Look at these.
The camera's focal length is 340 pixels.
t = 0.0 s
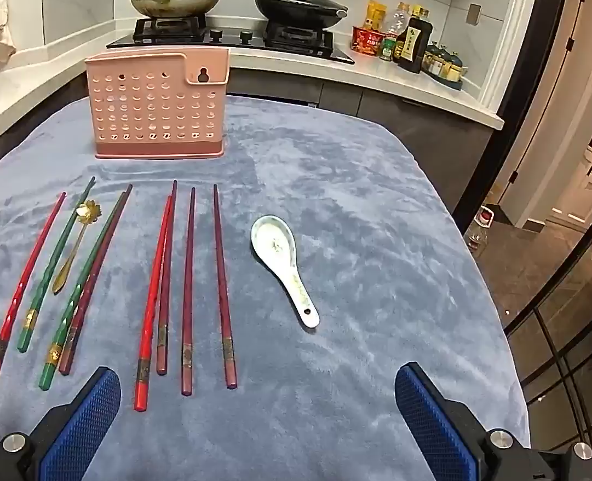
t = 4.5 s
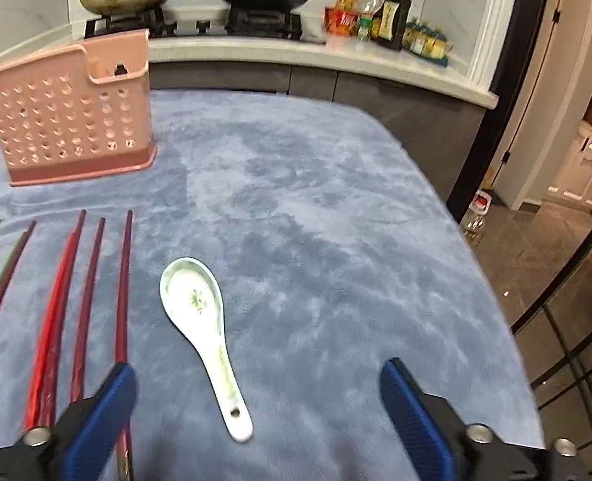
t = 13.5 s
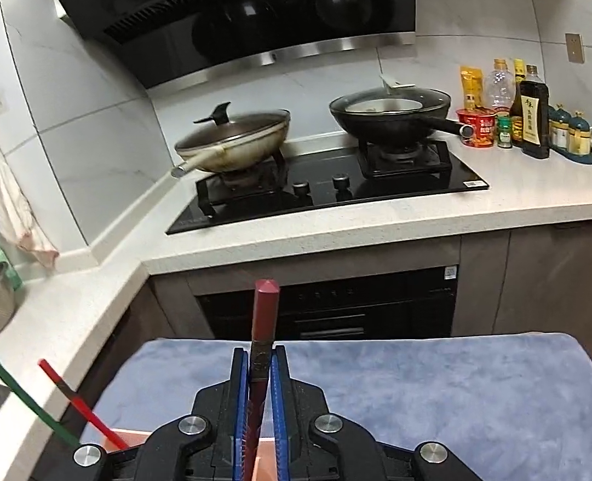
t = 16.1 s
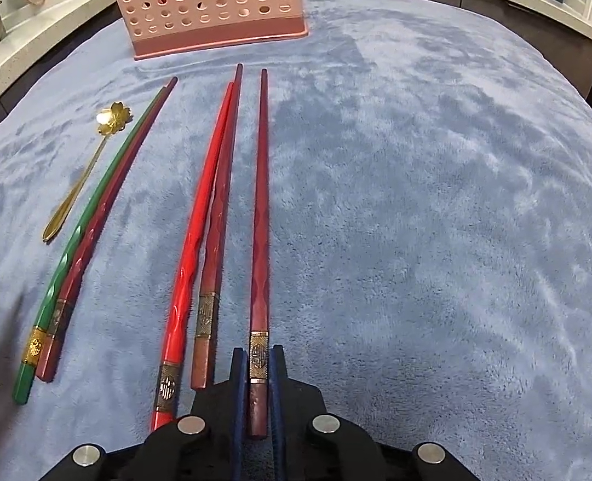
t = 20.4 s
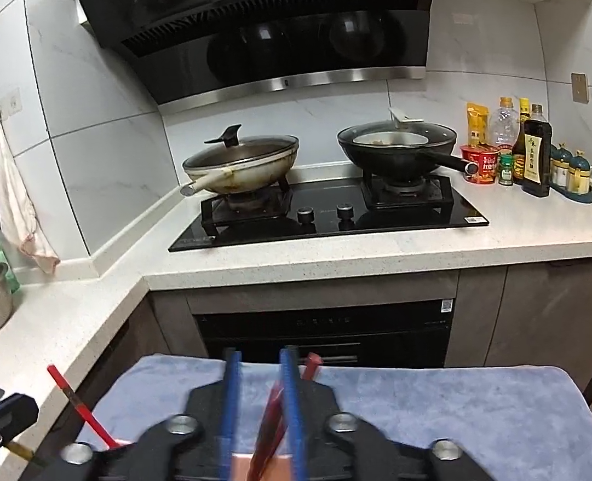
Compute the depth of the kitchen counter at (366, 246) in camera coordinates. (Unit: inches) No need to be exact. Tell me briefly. It's 26in away.
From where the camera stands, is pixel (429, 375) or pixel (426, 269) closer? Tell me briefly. That would be pixel (429, 375).
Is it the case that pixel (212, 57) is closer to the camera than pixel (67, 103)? No.
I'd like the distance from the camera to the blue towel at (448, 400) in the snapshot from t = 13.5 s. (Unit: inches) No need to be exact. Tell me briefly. Roughly 13in from the viewpoint.
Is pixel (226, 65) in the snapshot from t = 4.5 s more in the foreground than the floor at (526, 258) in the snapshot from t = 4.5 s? Yes.
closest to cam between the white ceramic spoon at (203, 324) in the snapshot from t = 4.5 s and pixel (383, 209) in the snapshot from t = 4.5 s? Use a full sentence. It looks like the white ceramic spoon at (203, 324) in the snapshot from t = 4.5 s is nearer.
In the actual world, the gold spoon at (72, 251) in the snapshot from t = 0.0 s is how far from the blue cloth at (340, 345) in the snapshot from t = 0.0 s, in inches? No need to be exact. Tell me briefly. It's about 10in.
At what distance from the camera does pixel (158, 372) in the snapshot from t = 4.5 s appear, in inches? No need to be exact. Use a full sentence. The camera is 7in from pixel (158, 372) in the snapshot from t = 4.5 s.
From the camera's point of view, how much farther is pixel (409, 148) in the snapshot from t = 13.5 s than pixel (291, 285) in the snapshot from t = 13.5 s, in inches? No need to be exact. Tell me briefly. 4in farther.
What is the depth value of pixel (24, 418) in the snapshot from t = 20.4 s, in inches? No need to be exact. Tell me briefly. It's roughly 5in from the lens.
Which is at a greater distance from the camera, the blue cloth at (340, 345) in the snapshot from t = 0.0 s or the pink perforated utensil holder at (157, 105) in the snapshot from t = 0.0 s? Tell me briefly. The pink perforated utensil holder is more distant.
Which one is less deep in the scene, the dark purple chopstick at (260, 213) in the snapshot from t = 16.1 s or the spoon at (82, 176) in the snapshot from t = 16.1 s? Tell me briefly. The dark purple chopstick is nearer.
